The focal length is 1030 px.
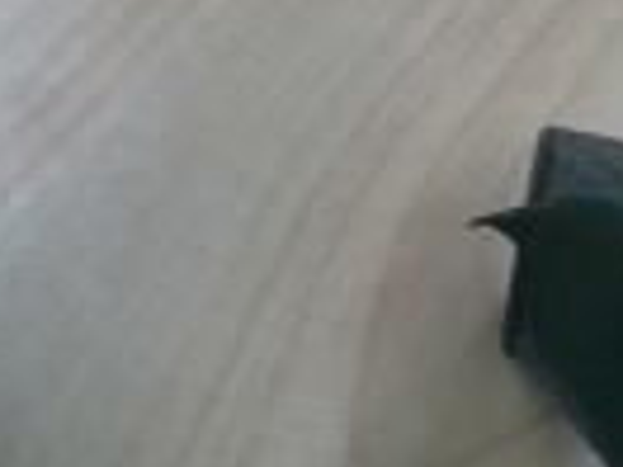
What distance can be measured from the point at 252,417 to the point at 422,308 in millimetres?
21

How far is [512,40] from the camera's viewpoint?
0.398 feet

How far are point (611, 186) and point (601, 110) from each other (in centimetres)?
3.3

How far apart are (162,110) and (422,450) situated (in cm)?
4.4

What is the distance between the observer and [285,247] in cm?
11.0

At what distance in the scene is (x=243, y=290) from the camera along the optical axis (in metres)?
0.108

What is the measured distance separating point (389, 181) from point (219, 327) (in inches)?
0.96

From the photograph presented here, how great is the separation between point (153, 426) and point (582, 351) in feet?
0.131

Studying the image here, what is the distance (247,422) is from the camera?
104mm

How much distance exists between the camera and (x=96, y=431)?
10.1 cm

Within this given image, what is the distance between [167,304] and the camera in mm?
106

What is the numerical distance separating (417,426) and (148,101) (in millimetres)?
44

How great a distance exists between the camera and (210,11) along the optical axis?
11.8cm

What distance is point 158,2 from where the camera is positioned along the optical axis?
4.62 inches

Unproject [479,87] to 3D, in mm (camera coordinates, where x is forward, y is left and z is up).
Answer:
(119, -17, 16)

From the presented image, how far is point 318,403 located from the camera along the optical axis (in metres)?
0.105

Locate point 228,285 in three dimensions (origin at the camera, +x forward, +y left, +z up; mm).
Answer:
(108, 9, -5)

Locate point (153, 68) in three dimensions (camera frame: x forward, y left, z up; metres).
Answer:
(0.115, 0.018, 0.019)
